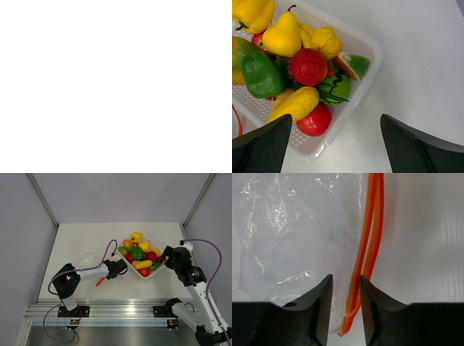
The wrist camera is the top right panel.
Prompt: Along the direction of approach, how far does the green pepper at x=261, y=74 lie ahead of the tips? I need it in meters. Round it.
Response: Roughly 0.14 meters

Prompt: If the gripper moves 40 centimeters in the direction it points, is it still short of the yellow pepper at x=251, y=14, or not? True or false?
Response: False

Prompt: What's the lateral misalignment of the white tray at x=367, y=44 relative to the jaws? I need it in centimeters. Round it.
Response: Right by 6 centimeters

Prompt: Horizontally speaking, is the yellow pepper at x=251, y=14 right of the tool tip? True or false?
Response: False

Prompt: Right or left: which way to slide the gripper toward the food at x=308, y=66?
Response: Left

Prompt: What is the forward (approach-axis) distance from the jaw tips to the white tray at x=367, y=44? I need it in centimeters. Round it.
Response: Roughly 17 centimeters

